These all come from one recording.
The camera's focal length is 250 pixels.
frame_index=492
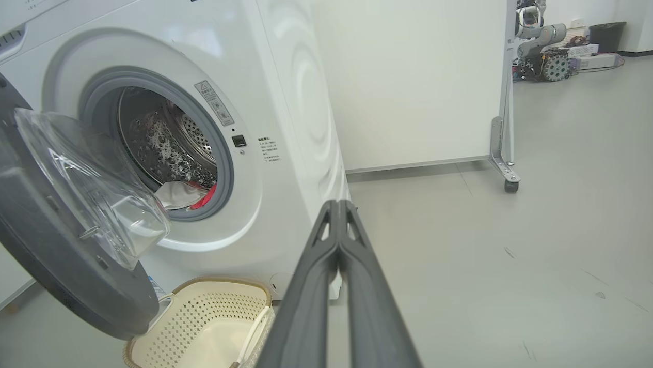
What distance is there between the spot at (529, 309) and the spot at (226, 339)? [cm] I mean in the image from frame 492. Close to 71.4 centimeters.
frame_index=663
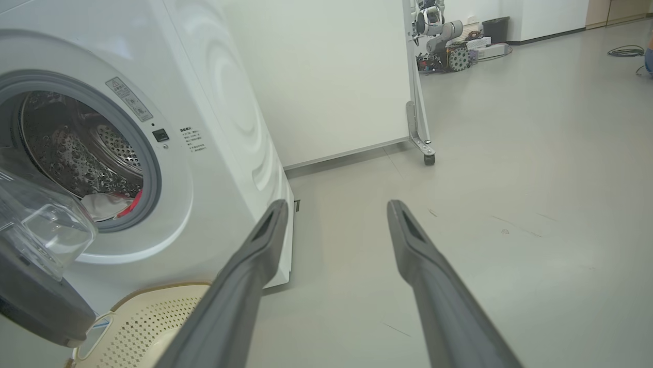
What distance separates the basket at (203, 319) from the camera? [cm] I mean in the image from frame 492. I'd estimate 64.2 centimeters.
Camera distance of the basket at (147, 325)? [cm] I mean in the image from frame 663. It's 59.0 centimeters away.
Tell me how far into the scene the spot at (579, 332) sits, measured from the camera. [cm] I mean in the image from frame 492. The camera is 44.6 centimeters from the spot at (579, 332).
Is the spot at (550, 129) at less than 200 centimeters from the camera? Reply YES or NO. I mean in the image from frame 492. YES
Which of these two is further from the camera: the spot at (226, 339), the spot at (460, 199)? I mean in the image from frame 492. I think the spot at (460, 199).
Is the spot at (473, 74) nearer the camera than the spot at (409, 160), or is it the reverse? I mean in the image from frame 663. The spot at (409, 160) is the nearer one.
